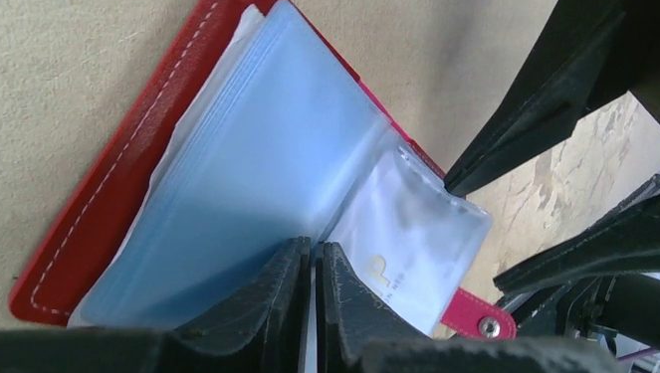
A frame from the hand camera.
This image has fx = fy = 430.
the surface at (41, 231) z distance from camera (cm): 10.2
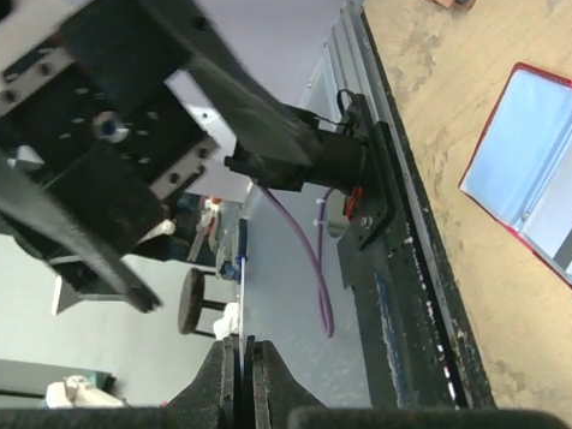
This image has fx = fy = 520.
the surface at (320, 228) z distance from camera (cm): 69.7
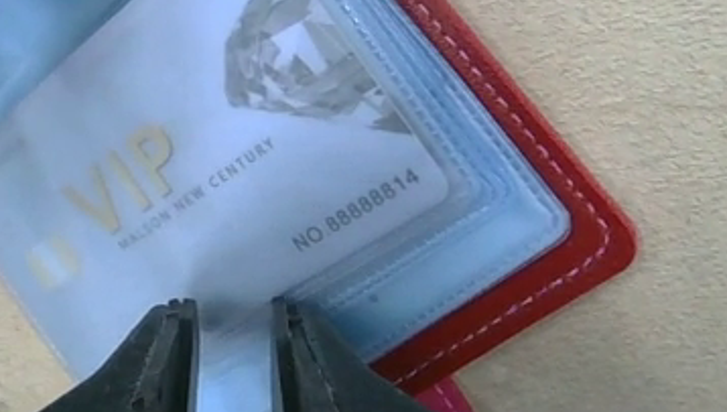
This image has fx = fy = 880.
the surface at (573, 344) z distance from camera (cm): 14.8
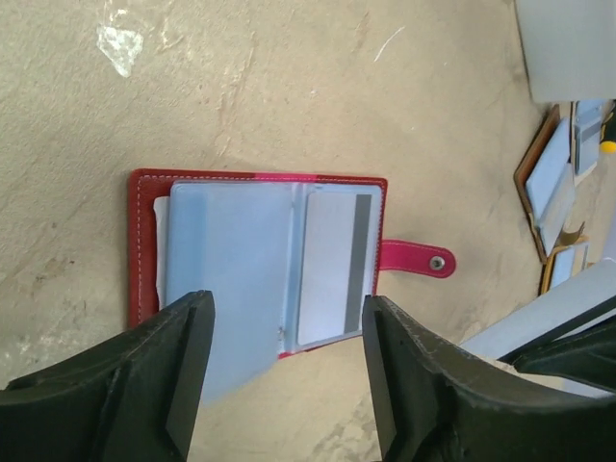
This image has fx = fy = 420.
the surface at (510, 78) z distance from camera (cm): 36.5
